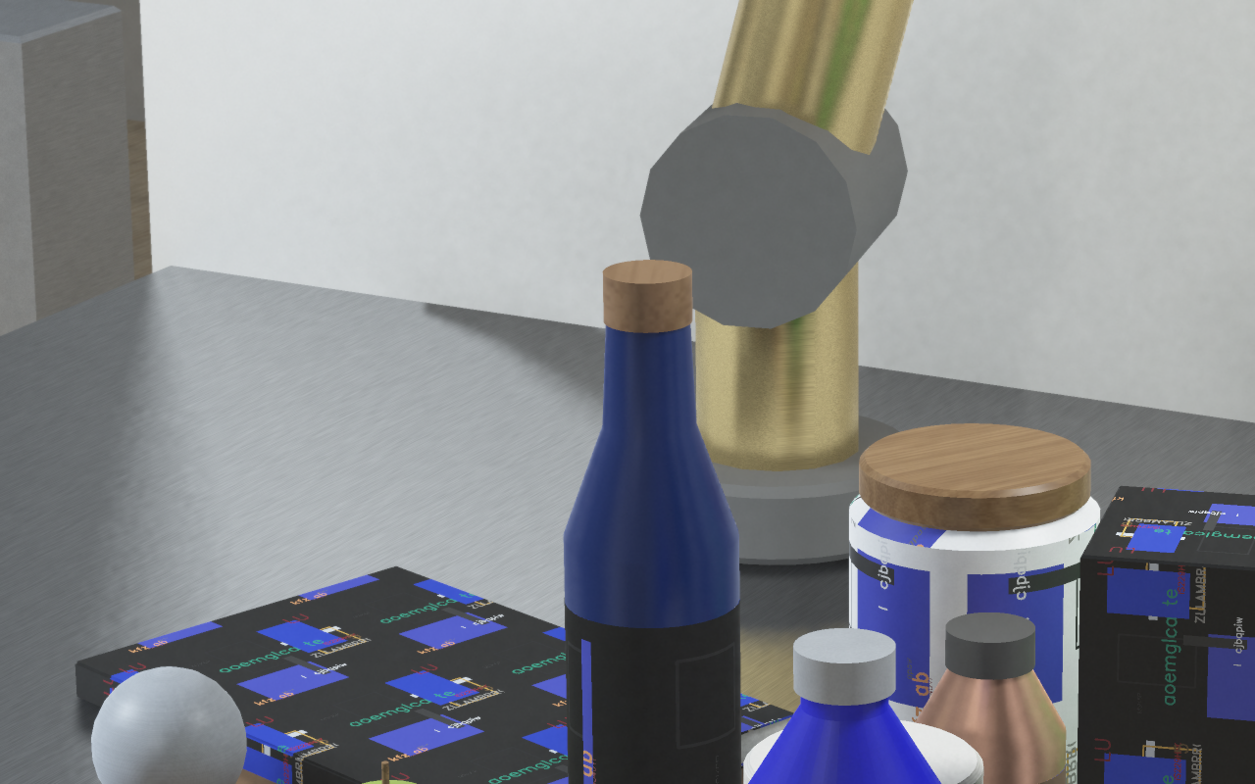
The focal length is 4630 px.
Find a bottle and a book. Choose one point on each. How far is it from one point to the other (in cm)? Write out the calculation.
Bottle: pixel (651, 561), depth ≈ 155.0 cm
Book: pixel (386, 685), depth ≈ 179.3 cm
Offset across the image ≈ 11.6 cm
Depth offset = 179.3 − 155.0 = 24.3 cm
Distance = √(offset across the image² + depth offset²) = √(11.6² + 24.3²) = 26.9 cm
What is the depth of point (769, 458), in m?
1.977
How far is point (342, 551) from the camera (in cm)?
199.4
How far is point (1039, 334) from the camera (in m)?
2.194
